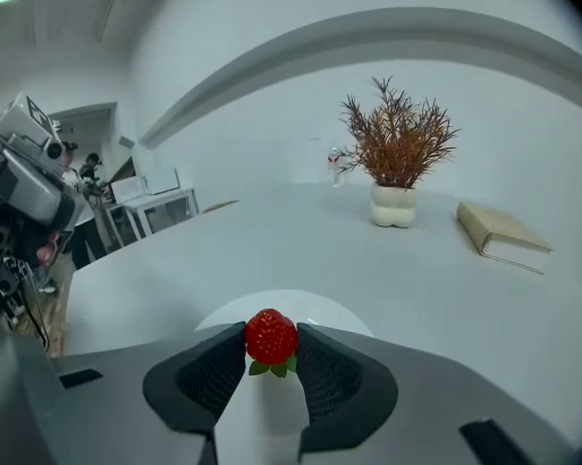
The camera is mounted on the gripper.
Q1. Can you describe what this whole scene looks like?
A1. A dark two-fingered gripper holds a red strawberry with green leaves above a white, round surface on a large pale table. Further back on the table are a white vase of reddish-brown branches and a closed beige book. At the left there is robotic equipment, with people and a white table in the background.

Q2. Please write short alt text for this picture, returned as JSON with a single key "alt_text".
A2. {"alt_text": "A robotic-style gripper holding a red strawberry over a white table, with a vase of dried-looking branches and a book behind it"}

Q3. Using depth, how far is the red strawberry @ (270, 337) from the plate @ (336, 314) (metres)? Format: JSON
A3. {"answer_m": 0.068}

Q4. whats closer to the camera the plate @ (336, 314) or the red strawberry @ (270, 337)
Format: JSON
A4. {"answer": "red strawberry"}

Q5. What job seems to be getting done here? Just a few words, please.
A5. Picking up or placing a strawberry

